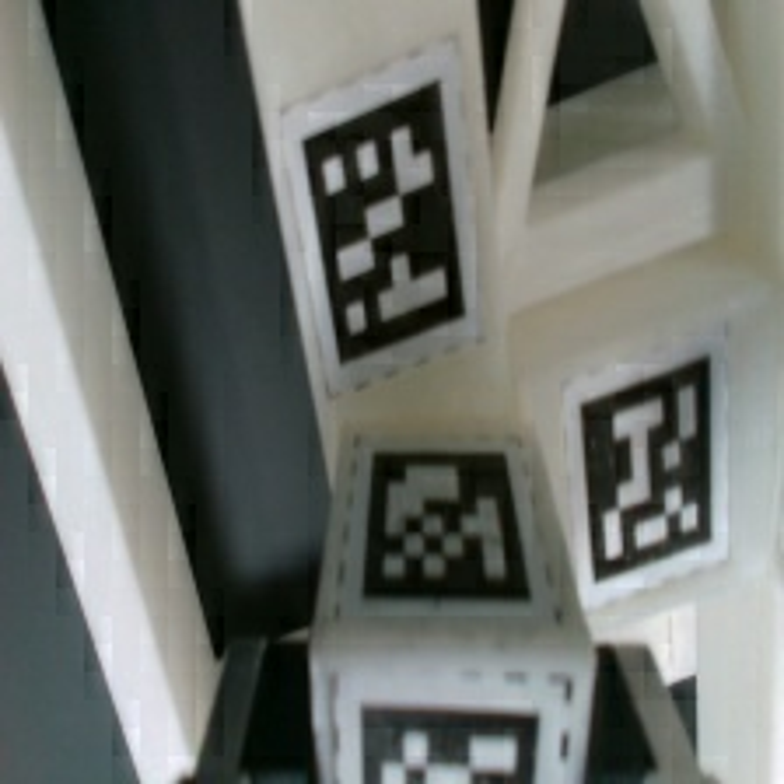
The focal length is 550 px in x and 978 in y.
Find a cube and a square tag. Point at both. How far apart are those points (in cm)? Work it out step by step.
Cube: at (449, 642), depth ≈ 5.9 cm
Square tag: at (376, 166), depth ≈ 7.7 cm
Difference across the image ≈ 3.4 cm
Depth difference = 7.7 - 5.9 = 1.8 cm
Distance = √(difference across the image² + depth difference²) = √(3.4² + 1.8²) = 3.8 cm
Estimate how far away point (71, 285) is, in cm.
16.6
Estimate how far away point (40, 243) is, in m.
0.16
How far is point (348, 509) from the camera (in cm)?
7.1
